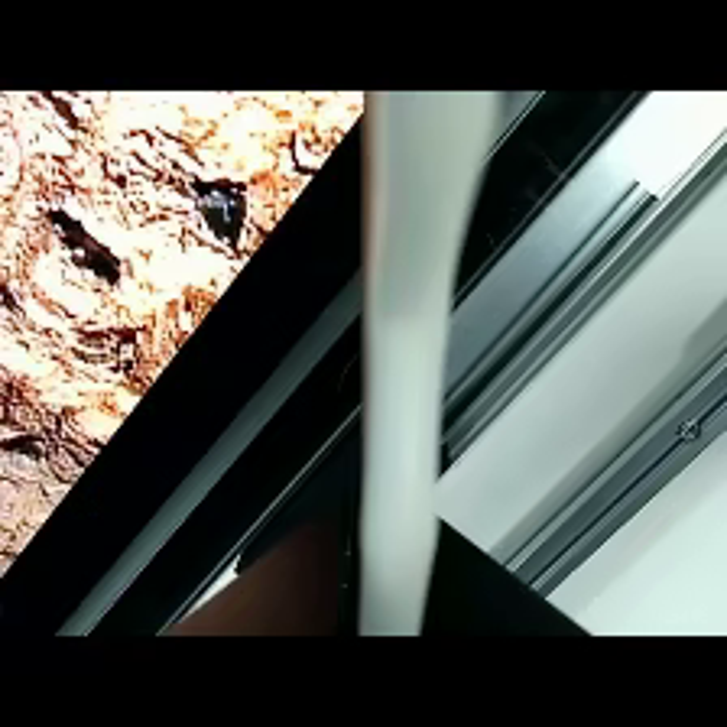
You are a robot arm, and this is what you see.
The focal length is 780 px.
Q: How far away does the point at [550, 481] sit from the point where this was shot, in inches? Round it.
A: 13 inches
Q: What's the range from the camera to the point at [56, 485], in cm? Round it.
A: 36 centimeters
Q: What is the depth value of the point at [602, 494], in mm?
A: 322 millimeters
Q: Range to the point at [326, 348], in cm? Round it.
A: 34 centimeters
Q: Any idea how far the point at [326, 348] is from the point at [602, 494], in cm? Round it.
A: 13 centimeters
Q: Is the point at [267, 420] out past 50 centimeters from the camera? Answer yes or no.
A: no
